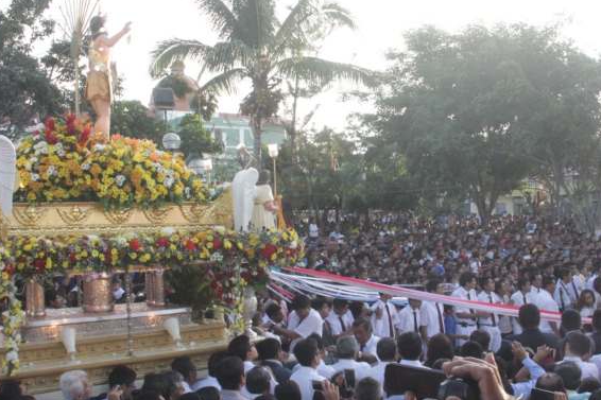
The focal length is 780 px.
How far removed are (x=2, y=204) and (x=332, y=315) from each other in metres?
5.03

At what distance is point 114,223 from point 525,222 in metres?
27.5

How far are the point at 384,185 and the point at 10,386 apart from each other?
26891 millimetres

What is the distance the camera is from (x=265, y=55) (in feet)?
67.9

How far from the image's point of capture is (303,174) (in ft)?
105

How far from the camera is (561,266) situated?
50.2ft

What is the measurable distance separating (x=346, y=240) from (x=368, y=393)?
2346 centimetres

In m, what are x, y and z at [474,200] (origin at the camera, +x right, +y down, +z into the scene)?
(7.13, 0.00, 31.97)

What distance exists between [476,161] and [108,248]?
763 inches

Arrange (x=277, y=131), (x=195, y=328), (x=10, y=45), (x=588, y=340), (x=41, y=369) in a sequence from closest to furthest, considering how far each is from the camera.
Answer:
(x=588, y=340) < (x=41, y=369) < (x=195, y=328) < (x=10, y=45) < (x=277, y=131)

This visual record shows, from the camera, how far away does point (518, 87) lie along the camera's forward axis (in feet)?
77.8

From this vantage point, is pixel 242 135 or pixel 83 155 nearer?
pixel 83 155

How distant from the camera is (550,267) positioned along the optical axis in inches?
680

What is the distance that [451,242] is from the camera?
2544 centimetres

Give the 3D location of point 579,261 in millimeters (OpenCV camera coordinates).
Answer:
(6266, 1385, 17456)

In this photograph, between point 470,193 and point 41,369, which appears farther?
point 470,193

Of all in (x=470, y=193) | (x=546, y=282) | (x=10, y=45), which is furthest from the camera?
(x=470, y=193)

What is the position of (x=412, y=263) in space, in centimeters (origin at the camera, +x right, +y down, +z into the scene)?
(284, 162, 1974)

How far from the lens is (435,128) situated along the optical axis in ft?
85.5

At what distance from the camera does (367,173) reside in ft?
107

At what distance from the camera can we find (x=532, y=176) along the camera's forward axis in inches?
1222

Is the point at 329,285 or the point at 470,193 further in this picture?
the point at 470,193

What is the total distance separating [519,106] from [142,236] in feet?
58.2
